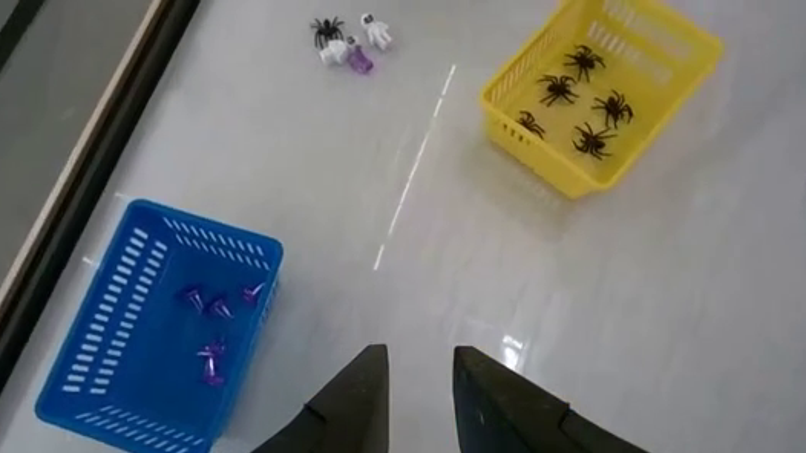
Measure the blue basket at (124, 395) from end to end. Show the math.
Real size ~ 15.1 cm
Edge pixels: (119, 446), (204, 218)
Size in the image = sqrt((204 - 119)**2 + (446 - 218)**2) = 243 px
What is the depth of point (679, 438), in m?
0.34
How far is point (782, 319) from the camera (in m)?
0.36
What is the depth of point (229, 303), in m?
0.37
